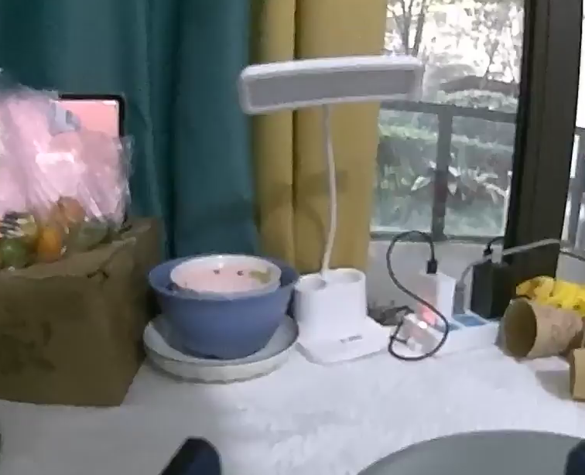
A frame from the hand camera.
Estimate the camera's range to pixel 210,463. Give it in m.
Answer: 0.097 meters
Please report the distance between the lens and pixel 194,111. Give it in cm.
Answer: 52.1 centimeters
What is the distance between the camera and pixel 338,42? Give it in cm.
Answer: 48.9 centimeters
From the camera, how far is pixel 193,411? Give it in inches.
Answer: 15.9 inches
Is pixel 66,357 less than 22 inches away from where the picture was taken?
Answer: yes
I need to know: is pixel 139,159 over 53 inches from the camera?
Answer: no
